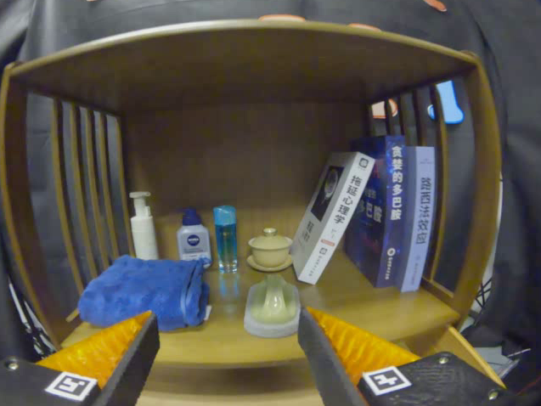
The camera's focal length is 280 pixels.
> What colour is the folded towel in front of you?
The folded towel is blue.
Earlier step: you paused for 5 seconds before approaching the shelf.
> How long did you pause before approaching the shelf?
I paused for 5 seconds before approaching the shelf.
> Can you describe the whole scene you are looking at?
I see an open wooden shelf unit with slatted sides, holding a folded blue towel and several bottles on the left, a pale green lidded cup and a pale green item on a light base in the middle, and three books on the right. Dark fabric hangs around the unit, and two gripper fingers with orange pads reach in from the bottom of the view.
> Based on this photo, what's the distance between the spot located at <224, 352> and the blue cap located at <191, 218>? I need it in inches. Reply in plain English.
Around 12 in.
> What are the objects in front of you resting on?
A wooden shelf
